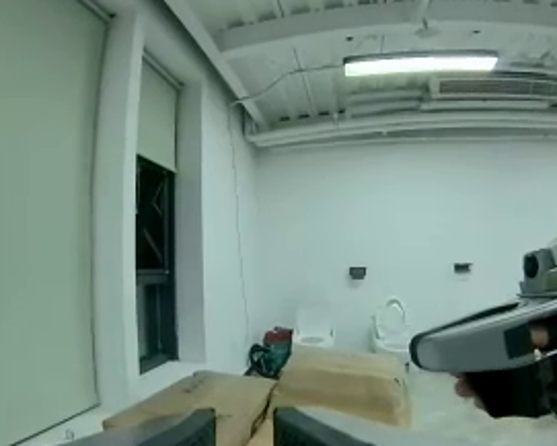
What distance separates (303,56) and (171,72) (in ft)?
3.716

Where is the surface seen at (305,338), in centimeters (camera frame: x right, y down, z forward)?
(28.4, 114.5, 296.9)

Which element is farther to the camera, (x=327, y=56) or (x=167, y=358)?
(x=327, y=56)

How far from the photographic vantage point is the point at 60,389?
1051mm

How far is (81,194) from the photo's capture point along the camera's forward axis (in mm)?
1314

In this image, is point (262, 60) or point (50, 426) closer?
point (50, 426)

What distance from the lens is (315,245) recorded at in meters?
3.471

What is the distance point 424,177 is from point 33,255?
11.621 feet

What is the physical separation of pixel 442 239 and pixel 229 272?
7.593ft

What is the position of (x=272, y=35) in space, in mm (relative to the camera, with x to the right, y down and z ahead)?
(-19, -1340, 2080)

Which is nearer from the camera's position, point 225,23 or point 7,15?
point 7,15

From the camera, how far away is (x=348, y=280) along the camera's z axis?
132.33 inches

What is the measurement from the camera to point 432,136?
10.800 ft

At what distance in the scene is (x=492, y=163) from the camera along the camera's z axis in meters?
3.210

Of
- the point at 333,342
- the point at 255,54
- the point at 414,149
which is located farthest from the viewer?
the point at 414,149

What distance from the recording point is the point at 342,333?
3298 mm

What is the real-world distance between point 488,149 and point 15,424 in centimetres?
448.6

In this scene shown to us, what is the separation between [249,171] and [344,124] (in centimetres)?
111.2

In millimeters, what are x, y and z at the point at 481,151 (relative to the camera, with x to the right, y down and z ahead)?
(2301, -845, 3250)

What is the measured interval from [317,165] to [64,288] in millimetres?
2946

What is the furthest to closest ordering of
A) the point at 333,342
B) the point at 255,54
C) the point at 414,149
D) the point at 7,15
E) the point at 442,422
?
the point at 414,149
the point at 333,342
the point at 255,54
the point at 442,422
the point at 7,15

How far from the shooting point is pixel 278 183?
11.906 ft

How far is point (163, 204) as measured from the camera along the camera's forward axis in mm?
2173
